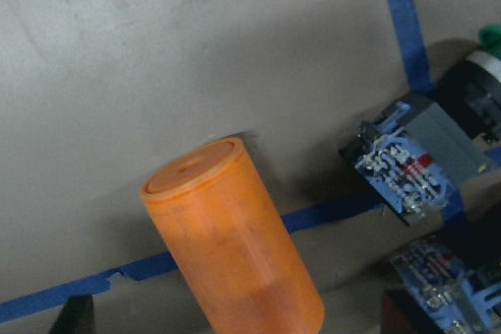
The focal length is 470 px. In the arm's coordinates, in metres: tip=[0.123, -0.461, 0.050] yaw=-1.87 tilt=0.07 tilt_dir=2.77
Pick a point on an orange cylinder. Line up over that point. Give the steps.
Orange cylinder: at (210, 208)
Spot straight below the gripper: (231, 284)
Error right in the picture ≈ -0.007 m
Error up in the picture ≈ 0.029 m
Picture right, in the arm's axes = (cos(yaw), sin(yaw)) = (cos(-1.87), sin(-1.87)) = (-0.295, -0.956)
Picture up, in the arm's axes = (-sin(yaw), cos(yaw)) = (0.956, -0.295)
Move = error right × picture right + error up × picture up = -0.007 × (-0.295, -0.956) + 0.029 × (0.956, -0.295) = (0.030, -0.002) m
New position = tip + move = (0.123, -0.461) + (0.030, -0.002) = (0.153, -0.463) m
Length of the move = √(0.030² + (-0.002)²) = 0.030 m
Lined up before the move (within 0.02 m)? 0.030 ≥ 0.02, so no
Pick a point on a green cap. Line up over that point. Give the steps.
Green cap: at (500, 39)
Spot straight below the gripper: (231, 284)
Error right in the picture ≈ 0.102 m
Error up in the picture ≈ 0.087 m
Picture right, in the arm's axes = (cos(yaw), sin(yaw)) = (cos(-1.87), sin(-1.87)) = (-0.295, -0.956)
Picture up, in the arm's axes = (-sin(yaw), cos(yaw)) = (0.956, -0.295)
Move = error right × picture right + error up × picture up = 0.102 × (-0.295, -0.956) + 0.087 × (0.956, -0.295) = (0.053, -0.123) m
New position = tip + move = (0.123, -0.461) + (0.053, -0.123) = (0.176, -0.584) m
Length of the move = √(0.053² + (-0.123)²) = 0.134 m
Lined up before the move (within 0.02 m)? 0.134 ≥ 0.02, so no
